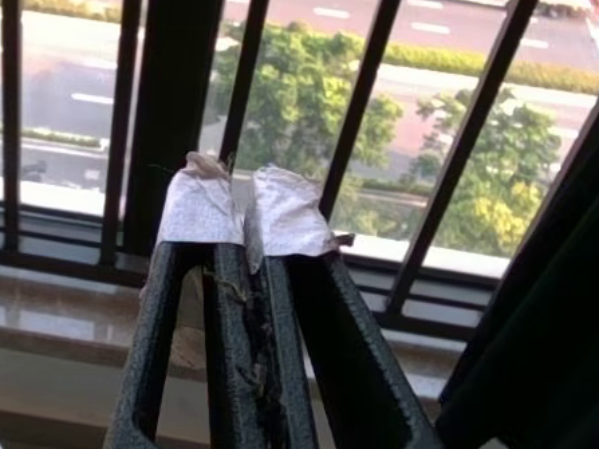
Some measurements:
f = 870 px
Between point (402,18) and point (333,65), what's the distance (m)? A rough figure will do.
approx. 0.09 m
I'd like to know the distance between point (173,132) and point (64,342). Answer in m. A rough figure will do.
approx. 0.31 m
So how far is point (540,66) from point (89,288) (m)? A rough figure will do.
approx. 0.63 m
How far is point (333,65) from where the picture was taken (m)? A rough figure will do.
approx. 0.97 m
whether point (64,342) is farther from the viewer than point (50,34)
Answer yes or no.
yes
distance camera point (540,66)
Answer in m. A rough figure will do.
approx. 0.98 m
